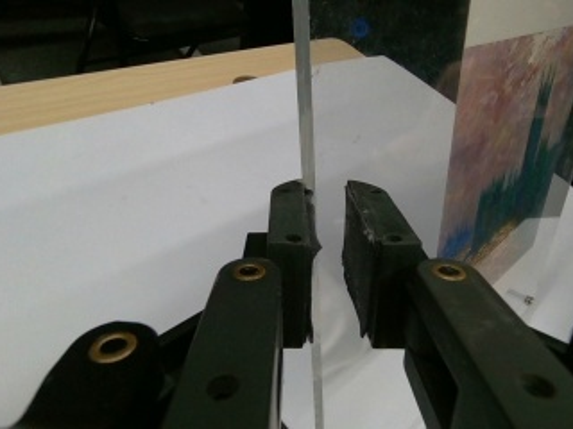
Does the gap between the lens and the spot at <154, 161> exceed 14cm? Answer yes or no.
Yes
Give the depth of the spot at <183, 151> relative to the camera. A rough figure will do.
The spot at <183, 151> sits about 37cm away.
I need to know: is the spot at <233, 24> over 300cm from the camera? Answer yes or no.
No
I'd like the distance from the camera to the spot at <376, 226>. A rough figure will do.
The spot at <376, 226> sits about 9cm away.
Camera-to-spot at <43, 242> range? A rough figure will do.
I'd say 28cm.
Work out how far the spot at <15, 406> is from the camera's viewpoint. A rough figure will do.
Its depth is about 21cm.
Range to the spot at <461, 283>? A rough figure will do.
I'd estimate 7cm.
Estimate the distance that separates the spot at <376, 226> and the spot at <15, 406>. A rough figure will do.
roughly 23cm
